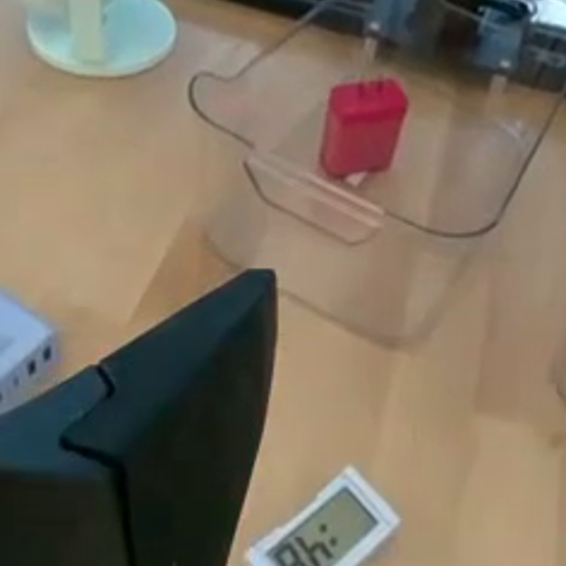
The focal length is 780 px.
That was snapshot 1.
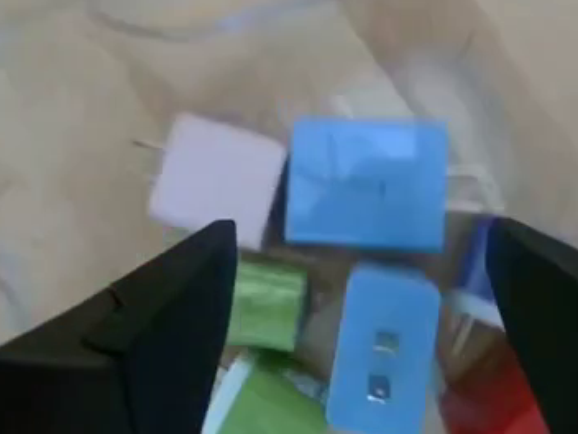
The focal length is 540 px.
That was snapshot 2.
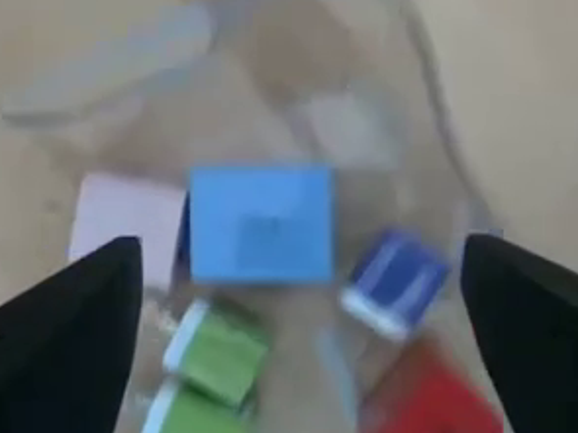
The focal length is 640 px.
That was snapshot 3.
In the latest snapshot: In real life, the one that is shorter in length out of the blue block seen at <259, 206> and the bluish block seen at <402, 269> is the bluish block.
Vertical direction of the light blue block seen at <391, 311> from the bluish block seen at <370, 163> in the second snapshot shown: down
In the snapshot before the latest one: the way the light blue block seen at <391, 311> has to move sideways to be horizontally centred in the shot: left.
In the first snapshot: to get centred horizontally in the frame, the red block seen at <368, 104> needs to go left.
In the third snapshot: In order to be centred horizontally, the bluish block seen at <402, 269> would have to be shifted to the left.
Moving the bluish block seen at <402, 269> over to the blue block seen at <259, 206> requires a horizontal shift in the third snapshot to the left.
